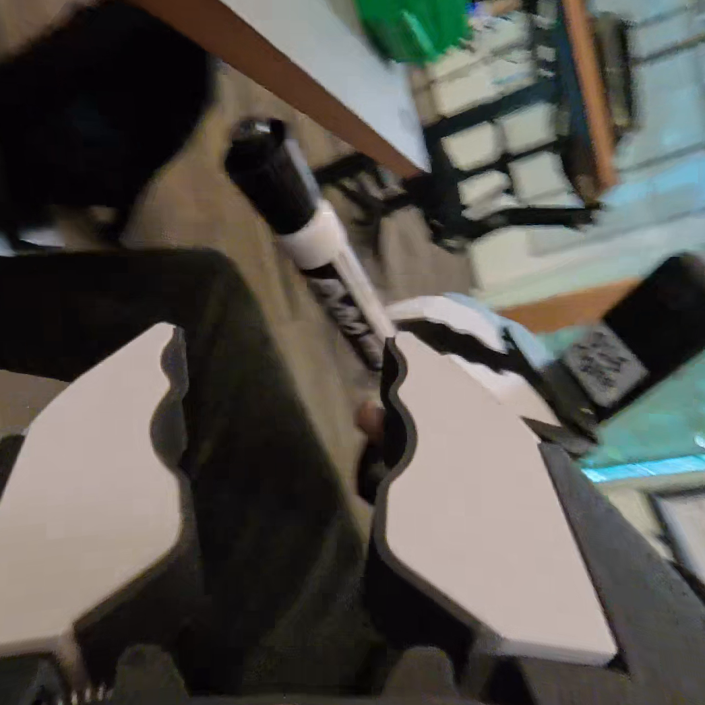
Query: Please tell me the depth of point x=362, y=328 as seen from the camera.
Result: about 187 millimeters
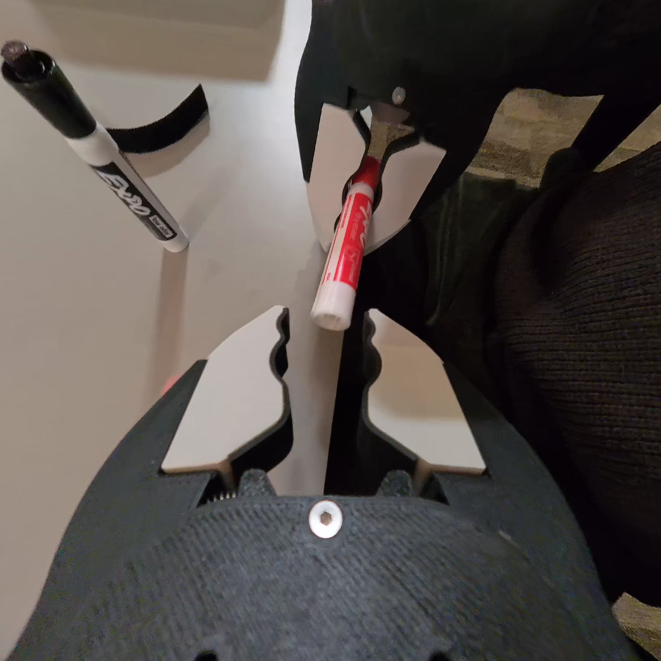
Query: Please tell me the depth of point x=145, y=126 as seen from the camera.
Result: about 214 millimeters
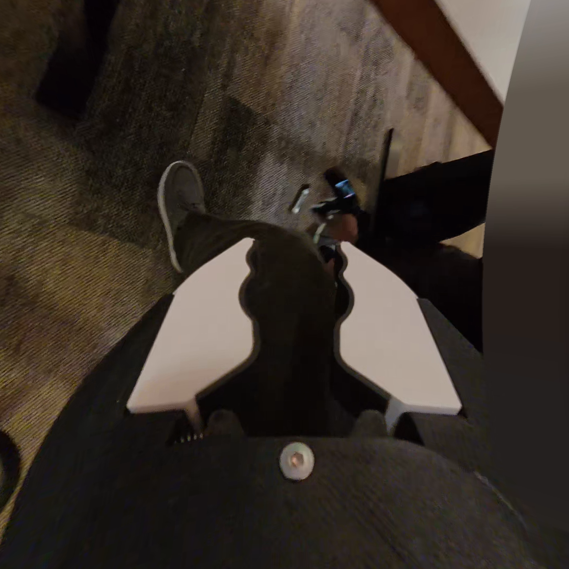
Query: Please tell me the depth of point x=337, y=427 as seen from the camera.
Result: about 233 millimeters
